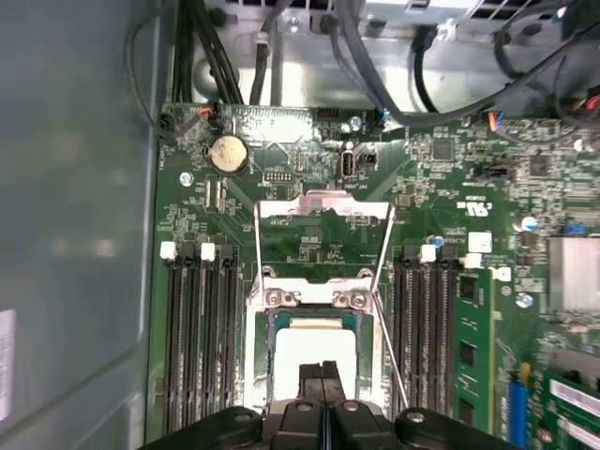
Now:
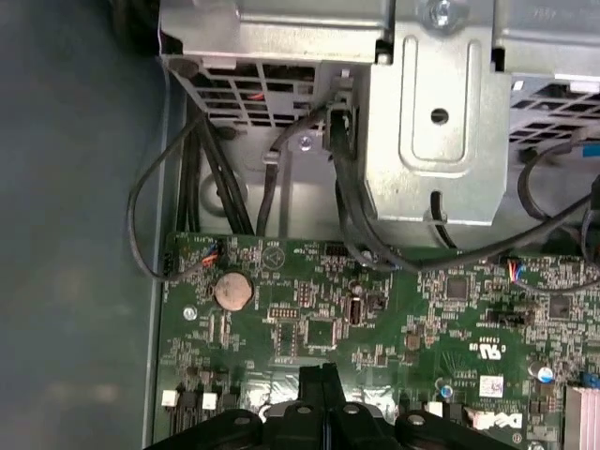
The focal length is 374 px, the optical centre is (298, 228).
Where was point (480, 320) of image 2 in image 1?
[466, 179]
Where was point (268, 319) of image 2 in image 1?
[263, 183]
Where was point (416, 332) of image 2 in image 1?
[406, 191]
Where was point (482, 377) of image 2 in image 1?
[470, 233]
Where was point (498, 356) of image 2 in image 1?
[484, 213]
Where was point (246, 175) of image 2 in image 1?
[237, 59]
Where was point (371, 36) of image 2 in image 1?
out of view
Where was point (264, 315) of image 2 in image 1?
[259, 179]
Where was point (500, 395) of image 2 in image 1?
[488, 250]
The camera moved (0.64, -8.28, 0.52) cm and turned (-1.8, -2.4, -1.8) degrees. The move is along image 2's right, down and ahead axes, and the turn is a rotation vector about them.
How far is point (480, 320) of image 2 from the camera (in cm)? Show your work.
Match in image 1: (466, 179)
Lens distortion: small
Without the rotation = (466, 179) rotated by (1.8, 2.4, 1.8) degrees = (488, 172)
Parallax in y = 172 - 320 = -148 px
Pixels from centre = 172 - 228 = -56 px
Depth = (focal length * move down - pixels from centre * move ahead) / parallax = (374 * (-8.28) - (-56) * 0.52) / (-148) = (-3096.72 - (-29.12)) / (-148) = -3067.6 / (-148) = 20.7 cm
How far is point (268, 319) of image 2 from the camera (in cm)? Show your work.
Match in image 1: (263, 183)
Lens distortion: small
Without the rotation = (263, 183) rotated by (1.8, 2.4, 1.8) degrees = (280, 170)
Parallax in y = 170 - 319 = -149 px
Pixels from centre = 170 - 228 = -58 px
Depth = (focal length * move down - pixels from centre * move ahead) / parallax = (374 * (-8.28) - (-58) * 0.52) / (-149) = (-3096.72 - (-30.16)) / (-149) = -3066.56 / (-149) = 20.6 cm
